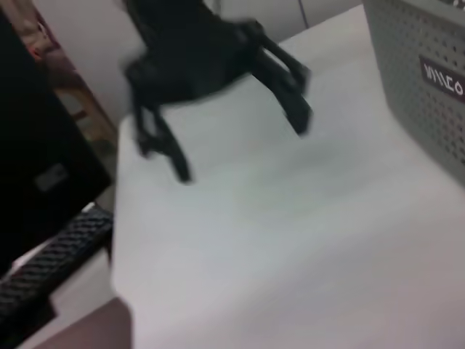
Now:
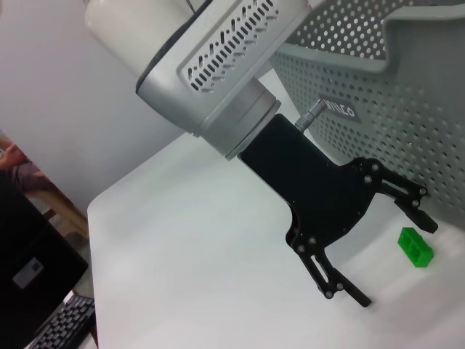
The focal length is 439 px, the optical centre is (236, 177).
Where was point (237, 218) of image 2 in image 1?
[281, 175]
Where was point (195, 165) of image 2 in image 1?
[243, 104]
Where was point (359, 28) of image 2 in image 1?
out of view
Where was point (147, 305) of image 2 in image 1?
[167, 245]
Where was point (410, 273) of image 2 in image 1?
out of view
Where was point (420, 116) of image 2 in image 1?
out of view
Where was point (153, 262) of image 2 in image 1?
[181, 200]
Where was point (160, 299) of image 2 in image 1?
[182, 243]
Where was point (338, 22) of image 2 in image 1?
out of view
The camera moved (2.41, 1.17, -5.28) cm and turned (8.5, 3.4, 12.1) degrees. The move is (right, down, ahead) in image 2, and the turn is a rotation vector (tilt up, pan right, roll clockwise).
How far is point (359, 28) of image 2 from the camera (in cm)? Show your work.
Same point in image 1: out of view, so can't triangulate
Depth by eye ≈ 54.0 cm
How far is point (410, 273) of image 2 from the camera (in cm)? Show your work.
Same point in image 1: out of view, so can't triangulate
Depth by eye ≈ 33.8 cm
